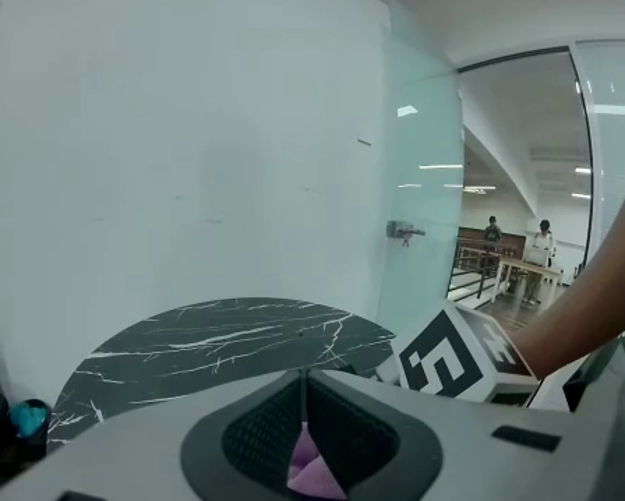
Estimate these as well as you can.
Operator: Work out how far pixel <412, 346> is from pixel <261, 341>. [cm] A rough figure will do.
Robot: around 43 cm
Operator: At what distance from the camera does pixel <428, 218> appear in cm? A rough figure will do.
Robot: around 120 cm
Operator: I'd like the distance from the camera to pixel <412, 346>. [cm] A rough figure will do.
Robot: around 13 cm
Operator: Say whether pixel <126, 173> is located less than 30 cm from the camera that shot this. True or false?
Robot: false
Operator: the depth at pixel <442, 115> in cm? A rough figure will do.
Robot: around 117 cm
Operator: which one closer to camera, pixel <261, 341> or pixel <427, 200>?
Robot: pixel <261, 341>
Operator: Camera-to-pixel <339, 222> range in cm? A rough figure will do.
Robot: around 94 cm
